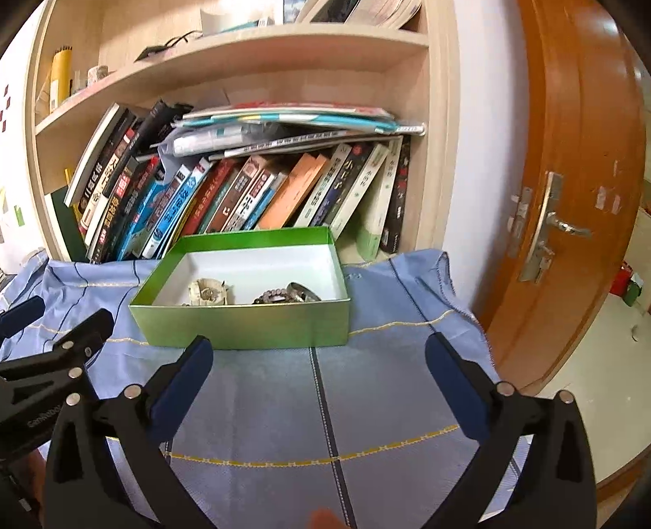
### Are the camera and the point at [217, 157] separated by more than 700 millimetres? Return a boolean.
false

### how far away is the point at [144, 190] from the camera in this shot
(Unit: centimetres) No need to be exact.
35 centimetres

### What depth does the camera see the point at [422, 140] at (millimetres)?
339 millimetres

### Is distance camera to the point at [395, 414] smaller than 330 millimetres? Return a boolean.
true

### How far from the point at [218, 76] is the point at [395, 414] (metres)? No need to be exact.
0.66 metres

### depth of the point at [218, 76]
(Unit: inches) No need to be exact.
16 inches

